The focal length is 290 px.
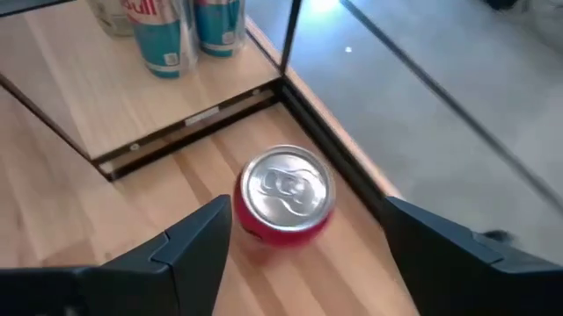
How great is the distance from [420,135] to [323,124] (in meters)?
1.346

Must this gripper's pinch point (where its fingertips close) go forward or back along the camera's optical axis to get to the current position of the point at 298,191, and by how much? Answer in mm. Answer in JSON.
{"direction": "forward", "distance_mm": 60}

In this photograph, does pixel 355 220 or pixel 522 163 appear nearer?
pixel 355 220

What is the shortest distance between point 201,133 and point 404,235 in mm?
267

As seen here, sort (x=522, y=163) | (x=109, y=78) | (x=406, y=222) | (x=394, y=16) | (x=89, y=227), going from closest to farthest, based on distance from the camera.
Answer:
(x=406, y=222) < (x=89, y=227) < (x=109, y=78) < (x=522, y=163) < (x=394, y=16)

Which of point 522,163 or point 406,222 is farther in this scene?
point 522,163

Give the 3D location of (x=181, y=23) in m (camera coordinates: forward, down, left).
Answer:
(0.244, -0.117, 0.091)

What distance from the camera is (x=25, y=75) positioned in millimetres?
268

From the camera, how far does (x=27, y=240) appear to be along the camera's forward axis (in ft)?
0.799

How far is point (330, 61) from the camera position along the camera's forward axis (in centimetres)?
165.1

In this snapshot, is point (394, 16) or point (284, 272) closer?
point (284, 272)

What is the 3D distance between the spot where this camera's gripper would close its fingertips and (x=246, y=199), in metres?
0.064

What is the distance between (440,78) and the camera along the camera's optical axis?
171.9 centimetres

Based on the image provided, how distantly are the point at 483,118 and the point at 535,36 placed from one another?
1.063m

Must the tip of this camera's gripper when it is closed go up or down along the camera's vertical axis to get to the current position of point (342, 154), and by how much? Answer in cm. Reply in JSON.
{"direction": "up", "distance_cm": 2.4}

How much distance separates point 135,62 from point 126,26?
3.9 cm

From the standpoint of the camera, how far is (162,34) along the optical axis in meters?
0.238

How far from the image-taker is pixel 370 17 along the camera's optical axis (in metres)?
1.892

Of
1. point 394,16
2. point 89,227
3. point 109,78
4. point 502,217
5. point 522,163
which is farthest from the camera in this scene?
point 394,16

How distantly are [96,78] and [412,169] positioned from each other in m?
1.374

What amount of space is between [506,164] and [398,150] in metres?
0.599

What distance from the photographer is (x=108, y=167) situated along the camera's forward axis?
0.262 m

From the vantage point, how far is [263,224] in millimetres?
160

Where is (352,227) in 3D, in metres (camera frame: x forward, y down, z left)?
(0.293, 0.070, -0.067)

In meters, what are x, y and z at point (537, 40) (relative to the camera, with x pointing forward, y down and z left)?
(2.051, -0.862, -1.806)

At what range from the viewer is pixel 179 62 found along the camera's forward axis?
0.271 meters

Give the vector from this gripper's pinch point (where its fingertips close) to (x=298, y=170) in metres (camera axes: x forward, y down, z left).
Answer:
(0.067, -0.012, 0.004)
